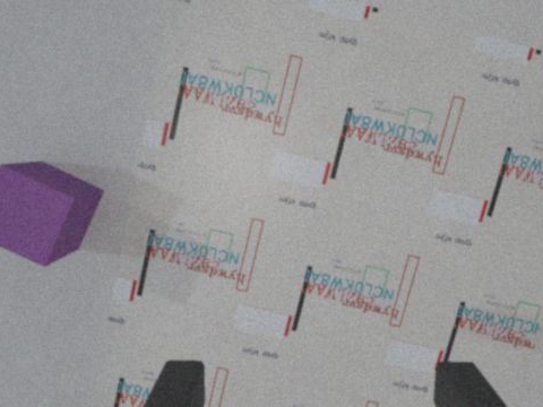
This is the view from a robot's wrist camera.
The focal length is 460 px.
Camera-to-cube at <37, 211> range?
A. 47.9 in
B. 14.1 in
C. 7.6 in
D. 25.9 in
C
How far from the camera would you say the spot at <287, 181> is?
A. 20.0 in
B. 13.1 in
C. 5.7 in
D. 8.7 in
D
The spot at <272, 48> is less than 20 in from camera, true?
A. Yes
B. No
A
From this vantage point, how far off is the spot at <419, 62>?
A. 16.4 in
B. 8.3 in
B
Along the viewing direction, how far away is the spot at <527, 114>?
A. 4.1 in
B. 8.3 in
B
